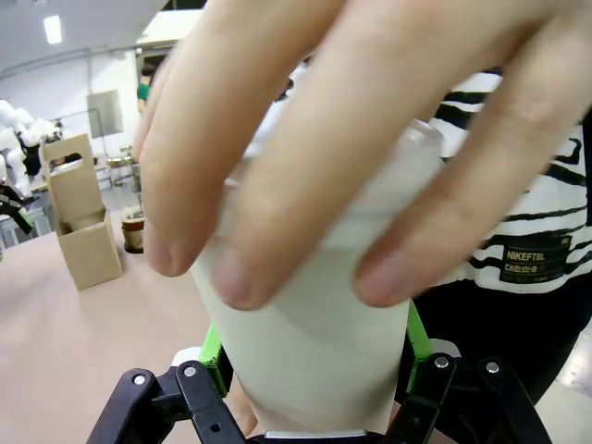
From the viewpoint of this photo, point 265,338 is 89 mm away.
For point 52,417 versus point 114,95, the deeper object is point 114,95.
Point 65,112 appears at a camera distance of 4659 mm.
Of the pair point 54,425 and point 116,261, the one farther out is point 116,261.
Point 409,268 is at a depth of 63 mm.
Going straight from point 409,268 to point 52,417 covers 336 mm.
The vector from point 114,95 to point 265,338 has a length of 6504 mm.
